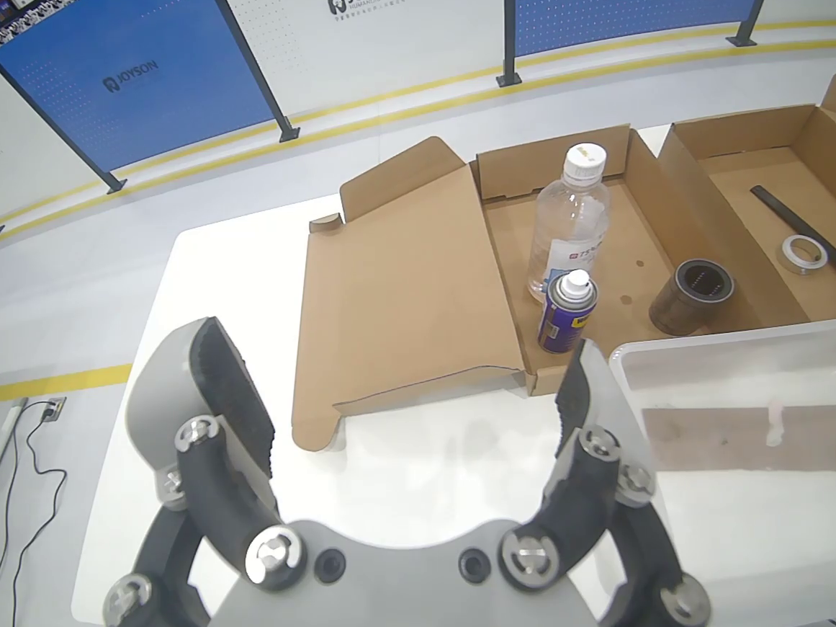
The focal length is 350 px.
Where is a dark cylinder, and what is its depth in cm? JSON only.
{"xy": [698, 287], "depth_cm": 32.8}
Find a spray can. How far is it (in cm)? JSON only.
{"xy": [570, 303], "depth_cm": 30.1}
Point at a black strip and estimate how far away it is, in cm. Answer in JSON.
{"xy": [510, 78], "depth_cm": 208.1}
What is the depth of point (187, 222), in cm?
208.4
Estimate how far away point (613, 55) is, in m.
1.98
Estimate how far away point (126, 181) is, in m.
2.56
